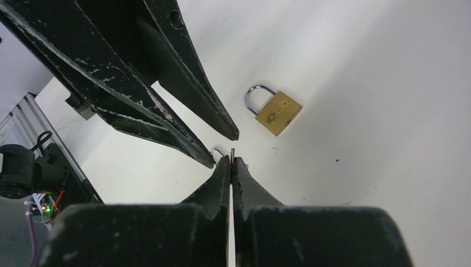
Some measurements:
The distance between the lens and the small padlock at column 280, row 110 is 41.5 cm.
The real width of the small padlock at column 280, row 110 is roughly 6.4 cm.
